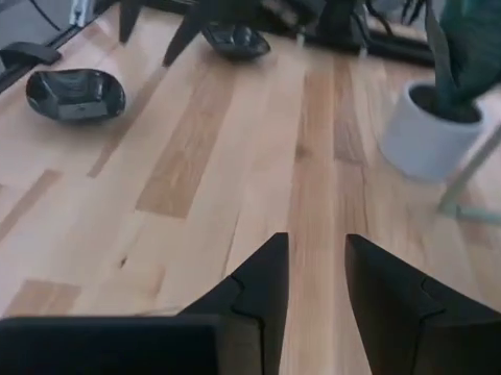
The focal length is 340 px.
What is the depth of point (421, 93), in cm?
37.4
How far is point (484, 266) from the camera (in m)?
0.316
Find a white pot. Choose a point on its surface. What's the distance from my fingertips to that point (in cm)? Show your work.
Where the fingertips would meet: pixel (318, 249), depth ≈ 10.9 cm
White pot: pixel (425, 142), depth ≈ 35.0 cm
Forward = object depth − fingertip depth = 35.0 − 10.9 = 24.1 cm
Right of the fingertips ≈ 13.4 cm
Down from the fingertips ≈ -7.0 cm
Total distance = √(forward² + right² + down²) = √(24.1² + 13.4² + (-7.0)²) = 28.4 cm
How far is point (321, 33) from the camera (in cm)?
56.4
